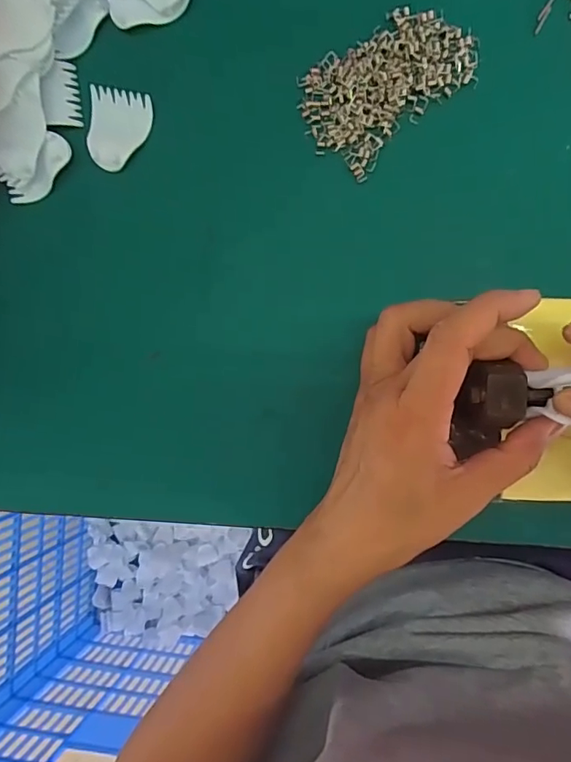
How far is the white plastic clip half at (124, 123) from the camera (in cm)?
30.8
